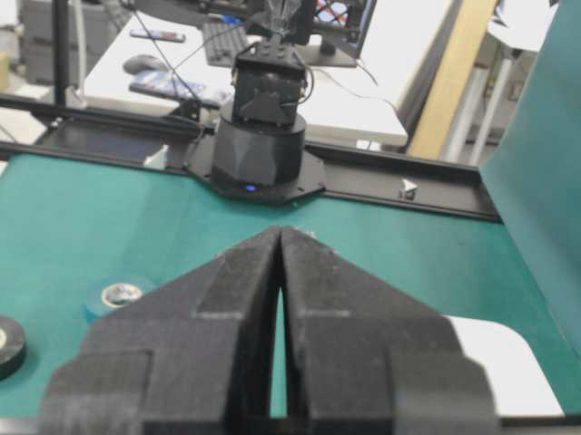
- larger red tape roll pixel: No larger red tape roll visible
- closest between pixel (x=258, y=177) and the teal roll: teal roll
